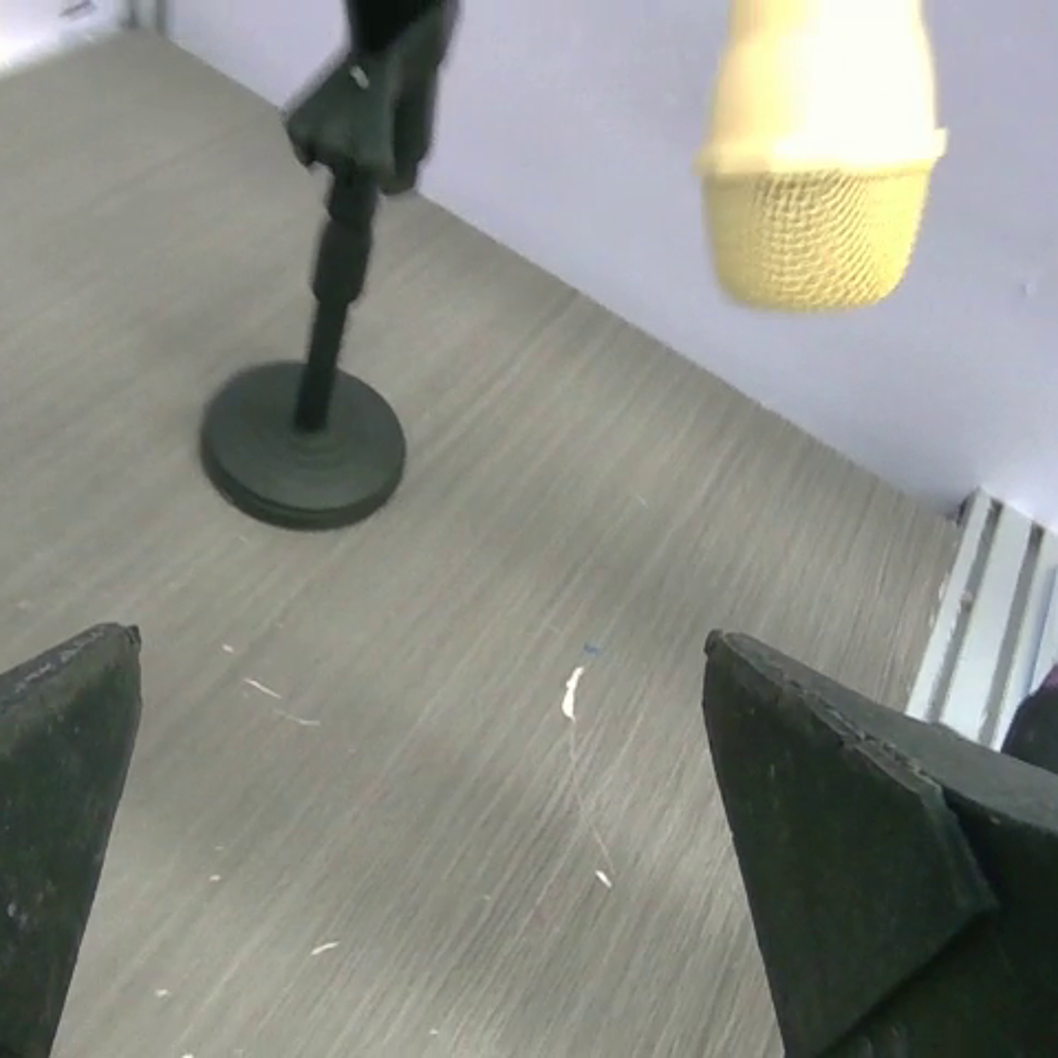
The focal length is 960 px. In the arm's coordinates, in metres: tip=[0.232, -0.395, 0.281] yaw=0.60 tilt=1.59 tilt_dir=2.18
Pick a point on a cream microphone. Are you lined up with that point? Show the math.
Cream microphone: at (823, 153)
Spot straight below the gripper: (258, 1045)
Offset right in the picture: about 0.069 m
Offset up in the picture: about 0.093 m
Picture right, in the arm's axes = (cos(yaw), sin(yaw)) = (cos(0.60), sin(0.60)) = (0.825, 0.565)
Picture up, in the arm's axes = (-sin(yaw), cos(yaw)) = (-0.565, 0.825)
Move = offset right * picture right + offset up * picture up = 0.069 * (0.825, 0.565) + 0.093 * (-0.565, 0.825) = (0.004, 0.116) m
Target = tip + move = (0.232, -0.395) + (0.004, 0.116) = (0.236, -0.279) m
Length of the move = sqrt(0.004^2 + 0.116^2) = 0.116 m
Lined up (within 0.02 m)? 0.116 >= 0.02, so no
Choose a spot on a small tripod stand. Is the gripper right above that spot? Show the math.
Small tripod stand: at (303, 430)
Spot straight below the gripper: (258, 1045)
Offset right in the picture: about -0.014 m (measured in the arm's xy plane; from this camera angle, the point appears right of the landing spot)
Offset up in the picture: about 0.282 m
Picture right, in the arm's axes = (cos(yaw), sin(yaw)) = (cos(0.60), sin(0.60)) = (0.825, 0.565)
Picture up, in the arm's axes = (-sin(yaw), cos(yaw)) = (-0.565, 0.825)
Move = offset right * picture right + offset up * picture up = -0.014 * (0.825, 0.565) + 0.282 * (-0.565, 0.825) = (-0.171, 0.225) m
Target = tip + move = (0.232, -0.395) + (-0.171, 0.225) = (0.061, -0.170) m
Length of the move = sqrt((-0.171)^2 + 0.225^2) = 0.283 m
Lined up (within 0.02 m)? 0.283 >= 0.02, so no
